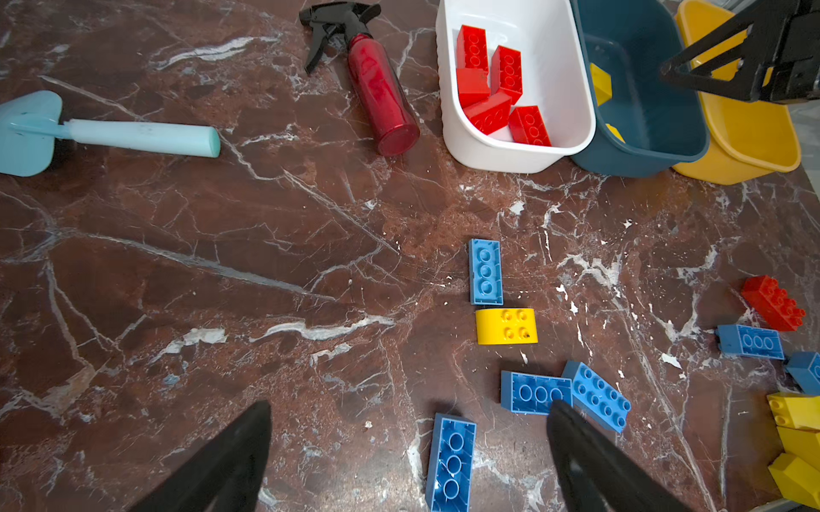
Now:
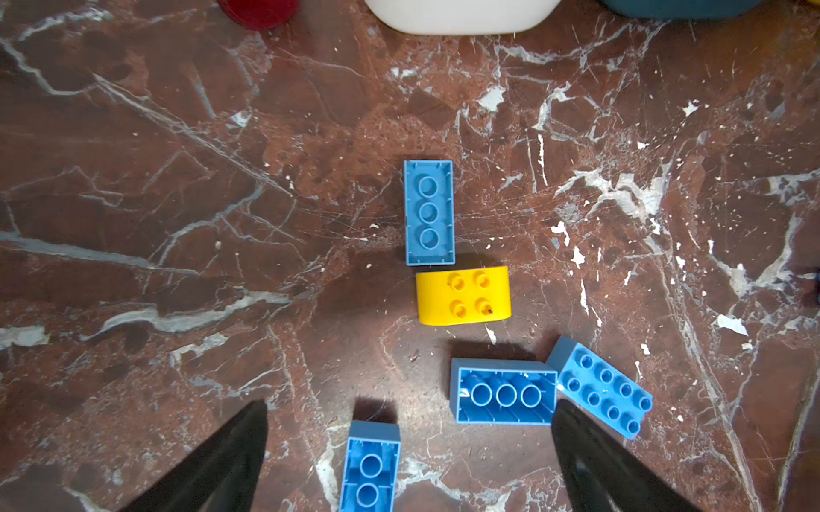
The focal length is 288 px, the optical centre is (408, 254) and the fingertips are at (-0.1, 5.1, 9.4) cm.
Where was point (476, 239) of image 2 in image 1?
[512, 291]
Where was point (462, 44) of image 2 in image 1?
[499, 176]
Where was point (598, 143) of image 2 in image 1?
[579, 239]
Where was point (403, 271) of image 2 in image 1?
[467, 308]
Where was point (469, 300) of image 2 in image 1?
[515, 327]
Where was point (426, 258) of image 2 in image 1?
[485, 300]
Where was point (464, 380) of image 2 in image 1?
[514, 382]
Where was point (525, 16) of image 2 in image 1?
[537, 168]
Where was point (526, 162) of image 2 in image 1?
[538, 246]
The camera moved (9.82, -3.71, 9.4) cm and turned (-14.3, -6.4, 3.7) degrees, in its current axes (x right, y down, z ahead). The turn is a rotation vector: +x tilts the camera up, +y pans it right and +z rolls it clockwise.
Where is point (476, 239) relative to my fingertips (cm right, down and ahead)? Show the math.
Same point in image 1: (512, 291)
Lens distortion: small
With the camera's turn undone = (512, 291) rotated by (14.3, 6.4, -3.7) degrees = (550, 211)
Parallax in x = 550 - 476 = 74 px
Pixels from centre = 550 - 408 = 142 px
Depth = (focal length * move right - pixels from centre * move ahead) / parallax = (288 * 9.82 - 142 * 9.4) / 74 = (2828.16 - 1334.8) / 74 = 1493.36 / 74 = 20.2 cm
Right of the camera = (x - centre x) * depth / focal length = (476 - 408) * 20.2 / 288 = 4.8 cm
Down from the camera = (y - centre y) * depth / focal length = (239 - 254) * 20.2 / 288 = -1.1 cm
Offset = (right, down, depth) - fingertips = (4.8, -1.1, 20.2) - (-0.1, 5.1, 9.4) = (4.9, -6.2, 10.8) cm
Would the fingertips close on that exact spot? no
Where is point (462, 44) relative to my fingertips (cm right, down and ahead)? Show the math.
Same point in image 1: (499, 176)
Lens distortion: small
With the camera's turn undone = (499, 176) rotated by (14.3, 6.4, -3.7) degrees = (540, 77)
Parallax in x = 540 - 462 = 78 px
Pixels from centre = 540 - 408 = 132 px
Depth = (focal length * move right - pixels from centre * move ahead) / parallax = (288 * 9.82 - 132 * 9.4) / 78 = (2828.16 - 1240.8) / 78 = 1587.36 / 78 = 20.4 cm
Right of the camera ~ 3.9 cm
Down from the camera ~ -14.0 cm
Offset = (right, down, depth) - fingertips = (3.9, -14.0, 20.4) - (-0.1, 5.1, 9.4) = (4.0, -19.1, 11.0) cm
Would the fingertips close on that exact spot? no
